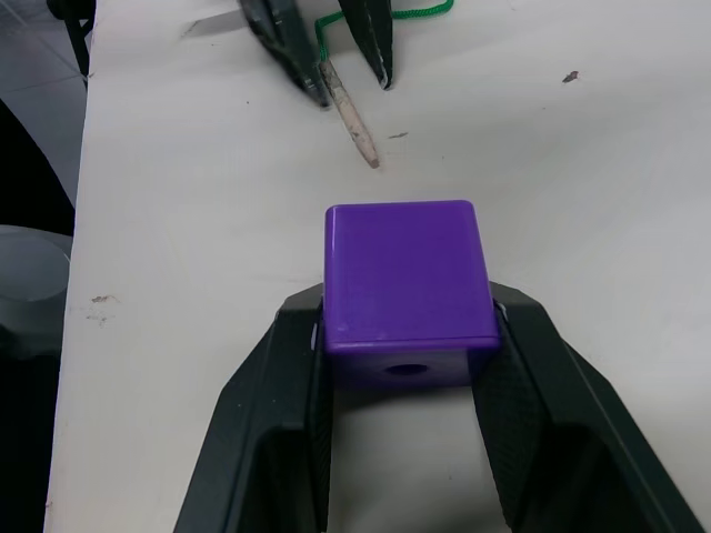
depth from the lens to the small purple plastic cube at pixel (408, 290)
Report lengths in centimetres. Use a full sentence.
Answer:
The small purple plastic cube at pixel (408, 290) is at a depth of 7.5 cm.
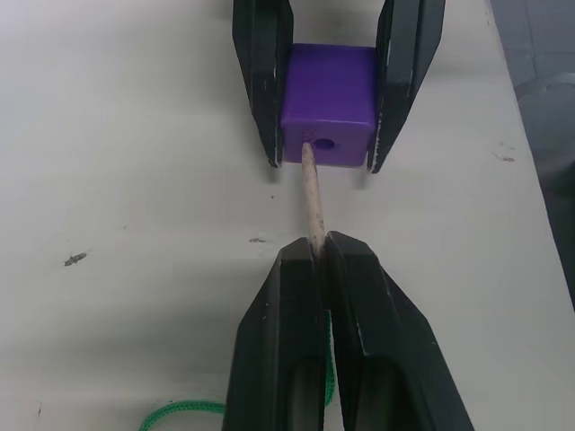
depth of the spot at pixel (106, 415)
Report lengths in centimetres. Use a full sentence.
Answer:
The spot at pixel (106, 415) is at a depth of 10.2 cm.
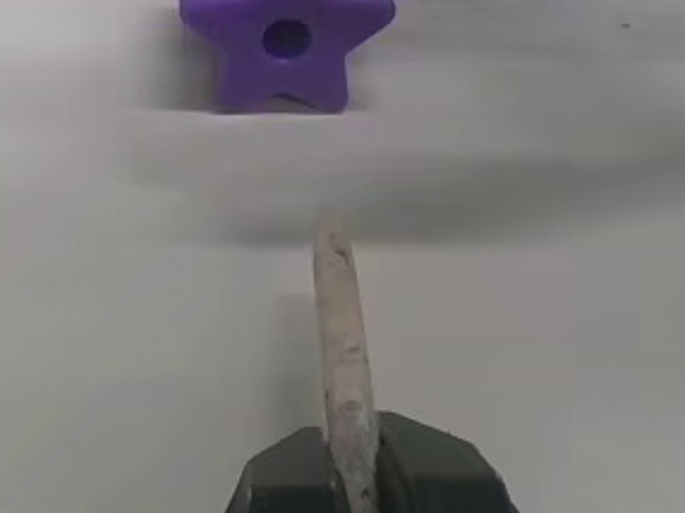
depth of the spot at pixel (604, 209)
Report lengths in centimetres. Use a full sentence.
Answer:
The spot at pixel (604, 209) is at a depth of 15.0 cm.
